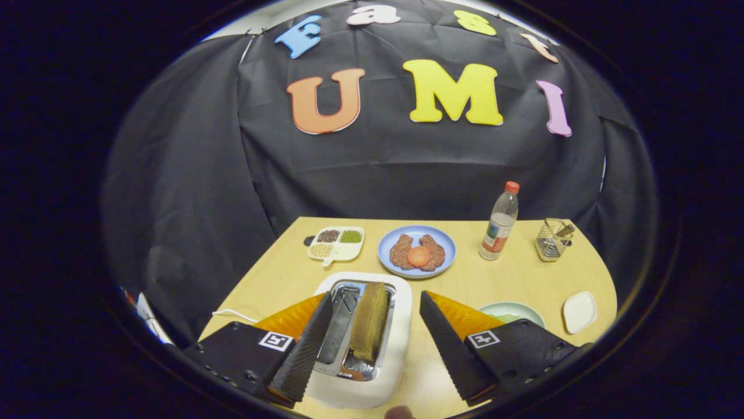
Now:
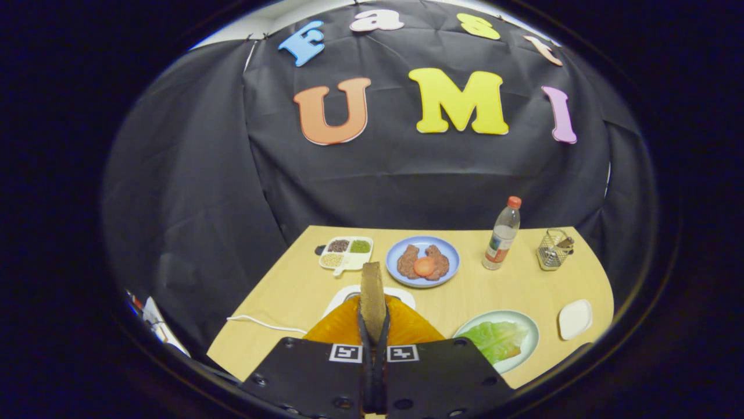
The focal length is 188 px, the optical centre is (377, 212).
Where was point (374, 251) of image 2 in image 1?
[365, 241]
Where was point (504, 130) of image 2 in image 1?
[499, 121]
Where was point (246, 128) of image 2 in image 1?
[238, 119]
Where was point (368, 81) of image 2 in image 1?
[362, 72]
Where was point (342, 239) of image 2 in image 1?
[332, 229]
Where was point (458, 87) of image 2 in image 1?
[452, 78]
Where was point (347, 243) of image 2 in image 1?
[338, 233]
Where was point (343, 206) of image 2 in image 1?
[334, 197]
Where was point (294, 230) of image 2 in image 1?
[283, 221]
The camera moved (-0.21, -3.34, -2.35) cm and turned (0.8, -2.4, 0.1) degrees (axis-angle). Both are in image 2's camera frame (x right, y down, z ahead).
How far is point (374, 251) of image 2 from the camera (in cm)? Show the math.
In image 1: (365, 241)
Lens distortion: small
Corrected for the turn = (365, 241) rotated by (-0.8, 2.4, -0.1) degrees = (373, 244)
Shift in y = 244 - 251 = -7 px, too small to triangulate
Depth by eye ≈ 59.1 cm
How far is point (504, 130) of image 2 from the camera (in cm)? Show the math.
In image 1: (499, 121)
Lens distortion: too large to triangulate
Depth by eye ≈ 52.2 cm
